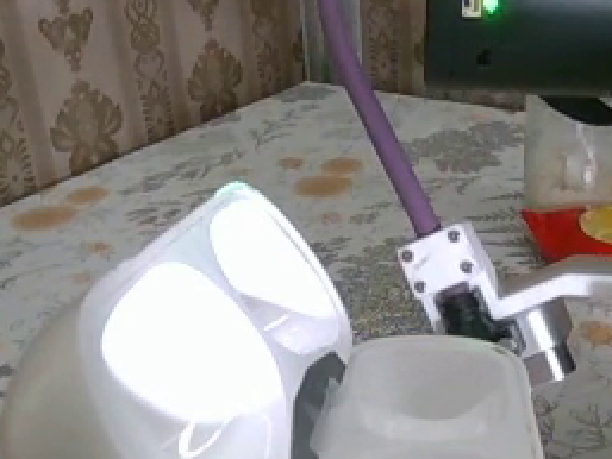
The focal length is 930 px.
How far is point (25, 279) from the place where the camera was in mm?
538

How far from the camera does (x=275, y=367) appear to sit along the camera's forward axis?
0.236ft

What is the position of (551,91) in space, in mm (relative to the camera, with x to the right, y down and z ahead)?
(64, -36, 238)

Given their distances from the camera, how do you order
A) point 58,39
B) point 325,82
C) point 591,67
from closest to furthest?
point 591,67 → point 58,39 → point 325,82

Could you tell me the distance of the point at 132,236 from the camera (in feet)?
1.910

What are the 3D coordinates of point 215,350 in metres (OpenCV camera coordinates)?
(-0.006, 0.009, 0.066)

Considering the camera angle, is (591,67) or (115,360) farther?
(591,67)

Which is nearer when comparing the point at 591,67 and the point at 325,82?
the point at 591,67

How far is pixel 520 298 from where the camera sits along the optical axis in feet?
0.808

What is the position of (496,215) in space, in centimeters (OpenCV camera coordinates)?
(11.9, -0.9, 57.3)

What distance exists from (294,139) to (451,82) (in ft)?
1.643

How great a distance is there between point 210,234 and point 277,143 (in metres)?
0.654

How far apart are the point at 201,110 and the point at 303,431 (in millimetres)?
751

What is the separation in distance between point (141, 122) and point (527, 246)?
0.354 metres

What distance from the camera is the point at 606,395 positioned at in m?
0.387

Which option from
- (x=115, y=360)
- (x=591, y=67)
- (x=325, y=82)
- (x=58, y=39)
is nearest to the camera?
(x=115, y=360)

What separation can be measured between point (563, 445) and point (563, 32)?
7.65 inches

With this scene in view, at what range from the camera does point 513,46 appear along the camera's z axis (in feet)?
0.740

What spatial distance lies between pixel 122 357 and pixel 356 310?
16.61 inches

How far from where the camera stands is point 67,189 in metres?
0.665

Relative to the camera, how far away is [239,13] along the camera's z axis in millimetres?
825

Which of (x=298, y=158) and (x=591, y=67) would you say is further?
(x=298, y=158)

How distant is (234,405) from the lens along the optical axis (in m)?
0.064
